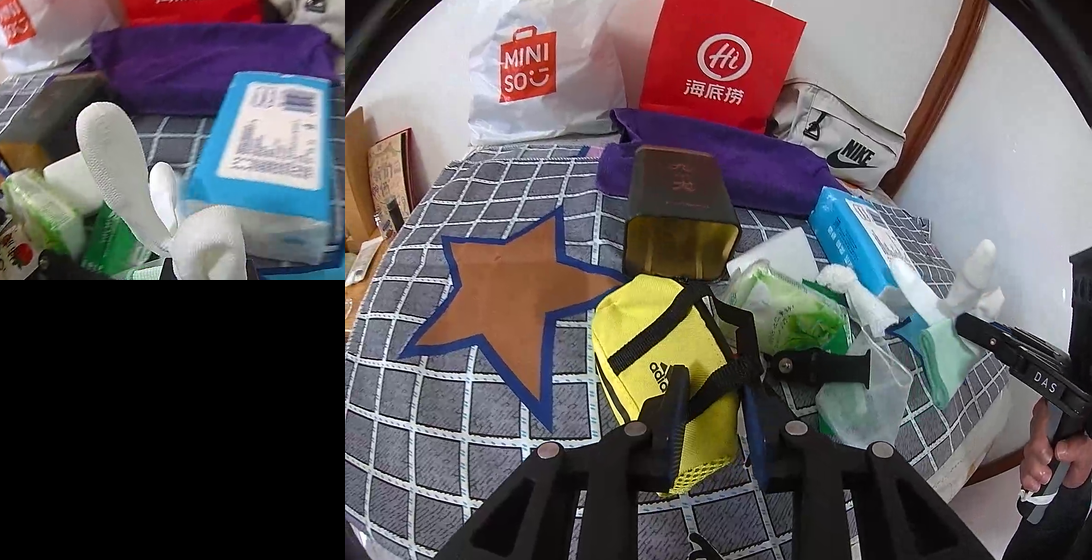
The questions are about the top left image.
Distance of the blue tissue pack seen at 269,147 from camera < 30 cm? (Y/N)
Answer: Y
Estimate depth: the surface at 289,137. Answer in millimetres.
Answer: about 207 mm
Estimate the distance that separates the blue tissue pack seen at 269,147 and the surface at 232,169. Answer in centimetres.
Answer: about 3.1 cm
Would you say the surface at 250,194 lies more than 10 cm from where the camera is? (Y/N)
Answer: Y
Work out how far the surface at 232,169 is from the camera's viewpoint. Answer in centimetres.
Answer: about 19.6 cm
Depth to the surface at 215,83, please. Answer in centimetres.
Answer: about 38.6 cm
